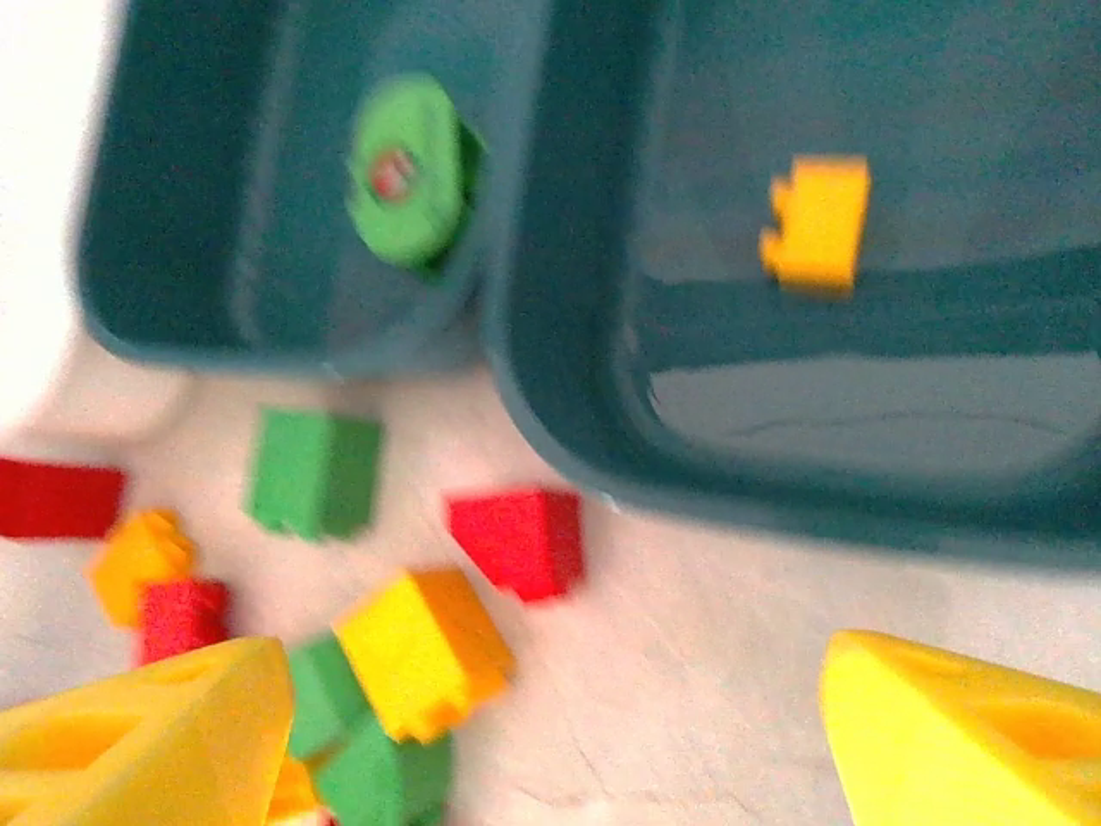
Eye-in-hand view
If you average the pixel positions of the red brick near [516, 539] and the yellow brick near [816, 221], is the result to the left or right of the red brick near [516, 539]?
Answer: right
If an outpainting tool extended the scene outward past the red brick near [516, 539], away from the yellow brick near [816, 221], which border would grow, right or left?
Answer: left
